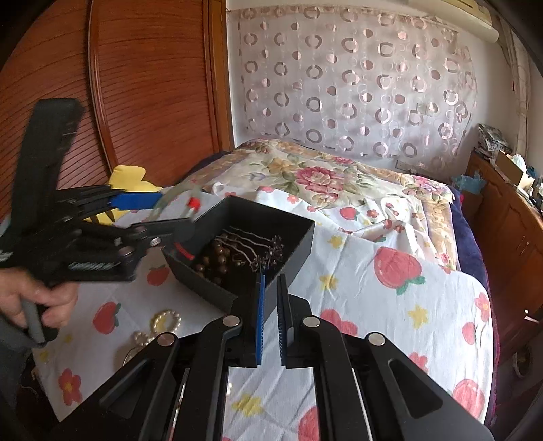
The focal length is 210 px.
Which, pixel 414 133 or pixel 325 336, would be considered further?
pixel 414 133

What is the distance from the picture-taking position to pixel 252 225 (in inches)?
11.18

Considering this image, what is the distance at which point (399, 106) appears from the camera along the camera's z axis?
1304 mm

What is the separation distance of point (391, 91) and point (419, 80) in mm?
300

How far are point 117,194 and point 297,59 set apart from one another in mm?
1979

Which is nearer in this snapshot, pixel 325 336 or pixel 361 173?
pixel 325 336

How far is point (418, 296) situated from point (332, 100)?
185.5cm

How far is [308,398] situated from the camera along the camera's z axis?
0.138 meters

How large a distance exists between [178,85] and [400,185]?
1.284 meters

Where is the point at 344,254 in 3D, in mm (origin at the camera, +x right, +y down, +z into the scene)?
(99, 35, 268)

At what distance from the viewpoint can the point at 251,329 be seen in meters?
0.076

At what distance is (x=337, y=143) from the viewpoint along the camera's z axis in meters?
1.789

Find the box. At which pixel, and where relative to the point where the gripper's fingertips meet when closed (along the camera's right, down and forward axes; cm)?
(299, 244), offset (2.7, -2.1, 7.7)

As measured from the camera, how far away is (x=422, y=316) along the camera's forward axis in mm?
184

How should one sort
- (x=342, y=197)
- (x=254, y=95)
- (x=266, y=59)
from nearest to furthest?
1. (x=342, y=197)
2. (x=266, y=59)
3. (x=254, y=95)

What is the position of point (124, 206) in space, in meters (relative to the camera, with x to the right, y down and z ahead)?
(-0.145, -0.022, 0.169)

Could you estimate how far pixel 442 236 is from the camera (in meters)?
0.642

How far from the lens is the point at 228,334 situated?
0.230ft
